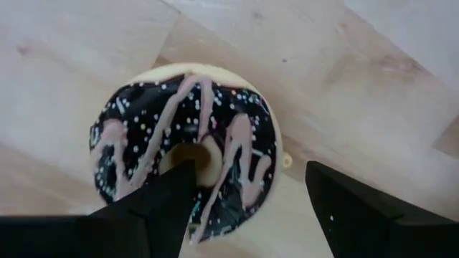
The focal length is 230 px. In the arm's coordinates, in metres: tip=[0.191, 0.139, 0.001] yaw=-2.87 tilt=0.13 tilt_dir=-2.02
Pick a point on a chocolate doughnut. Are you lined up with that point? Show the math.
Chocolate doughnut: pixel (185, 158)
Spot straight below the gripper: (252, 169)
Offset right in the image ≈ -0.029 m
Offset up in the image ≈ 0.010 m
Image right, in the arm's axes = (cos(yaw), sin(yaw)) = (cos(-2.87), sin(-2.87)) = (-0.963, -0.268)
Image up, in the arm's axes = (-sin(yaw), cos(yaw)) = (0.268, -0.963)
Move = offset right × image right + offset up × image up = -0.029 × (-0.963, -0.268) + 0.010 × (0.268, -0.963) = (0.031, -0.002) m
New position = tip + move = (0.191, 0.139) + (0.031, -0.002) = (0.222, 0.137) m
Length of the move = √(0.031² + (-0.002)²) = 0.031 m
Lined up (within 0.02 m)? 0.031 ≥ 0.02, so no
